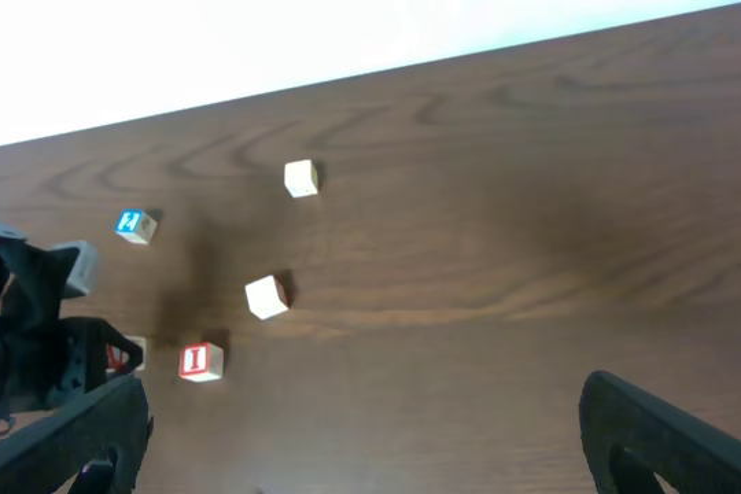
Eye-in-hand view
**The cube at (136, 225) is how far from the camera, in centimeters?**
52.3 centimeters.

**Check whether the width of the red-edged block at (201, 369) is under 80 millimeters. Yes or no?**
Yes.

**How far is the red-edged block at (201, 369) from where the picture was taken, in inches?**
16.6 inches.

